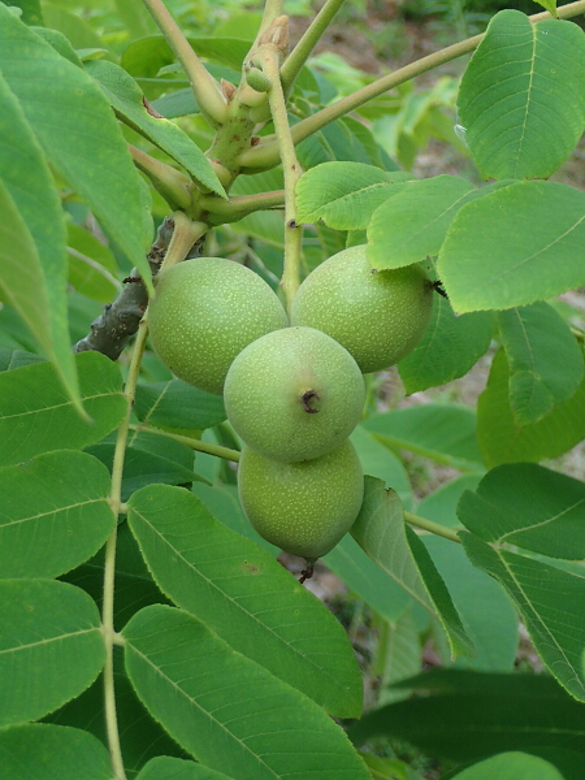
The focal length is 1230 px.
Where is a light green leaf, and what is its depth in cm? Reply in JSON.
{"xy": [229, 705], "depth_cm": 32.5}
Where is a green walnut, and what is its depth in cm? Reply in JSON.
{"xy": [294, 394], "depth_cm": 33.9}
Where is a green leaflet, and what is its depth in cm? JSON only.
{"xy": [243, 597], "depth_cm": 35.4}
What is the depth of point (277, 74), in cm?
41.5
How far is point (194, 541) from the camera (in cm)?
36.1
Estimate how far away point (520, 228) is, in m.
0.350
